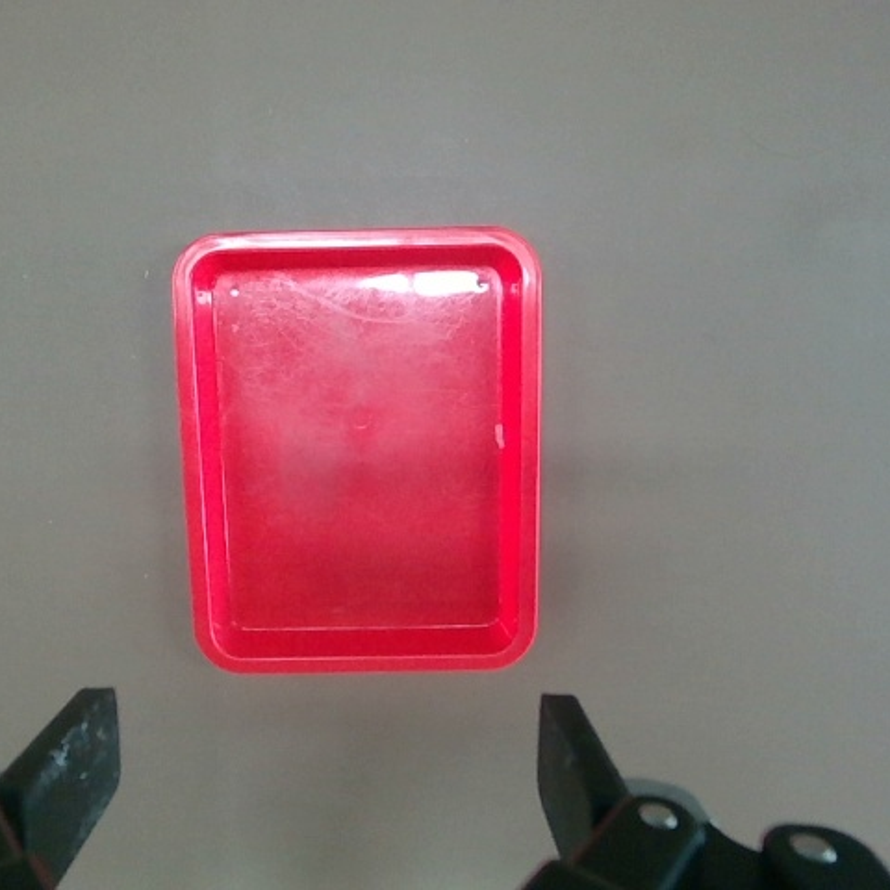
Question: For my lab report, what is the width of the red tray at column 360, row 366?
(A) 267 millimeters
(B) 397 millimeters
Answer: A

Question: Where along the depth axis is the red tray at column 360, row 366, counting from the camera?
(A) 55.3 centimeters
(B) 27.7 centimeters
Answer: A

